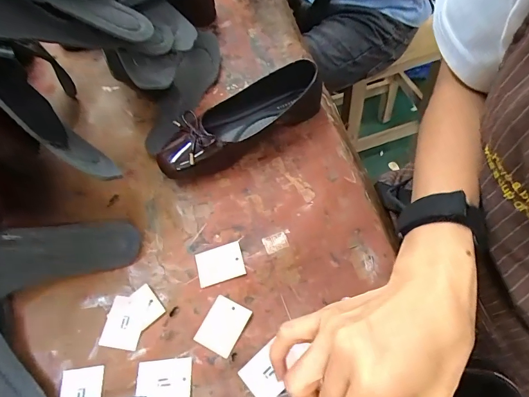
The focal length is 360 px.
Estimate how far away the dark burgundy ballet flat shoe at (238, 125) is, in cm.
47.1
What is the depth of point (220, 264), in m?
0.395
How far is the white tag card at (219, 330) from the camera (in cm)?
36.6
